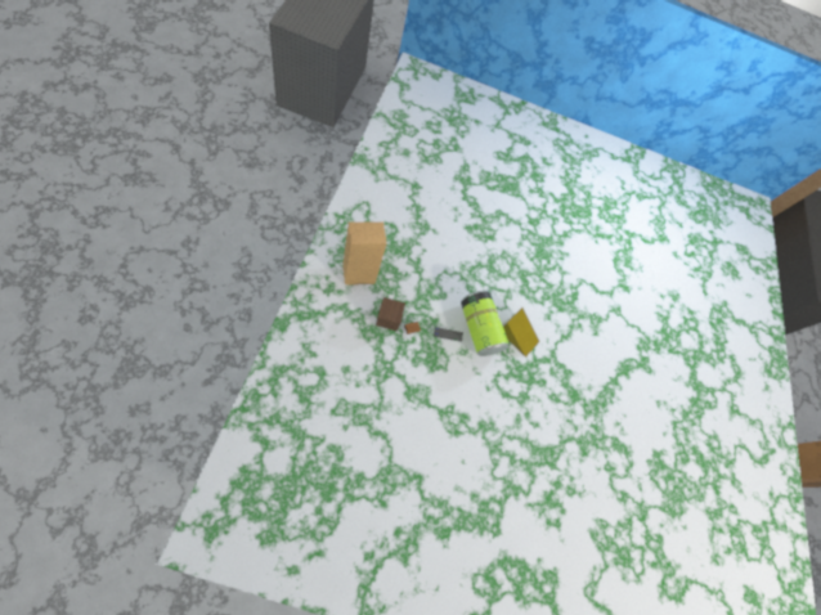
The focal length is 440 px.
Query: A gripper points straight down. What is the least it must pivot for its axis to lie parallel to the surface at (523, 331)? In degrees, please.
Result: 58
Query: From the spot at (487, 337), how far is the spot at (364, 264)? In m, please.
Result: 0.28
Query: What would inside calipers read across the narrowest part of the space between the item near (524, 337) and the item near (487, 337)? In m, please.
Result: 0.01
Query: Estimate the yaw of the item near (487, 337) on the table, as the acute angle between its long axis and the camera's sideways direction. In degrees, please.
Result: 75
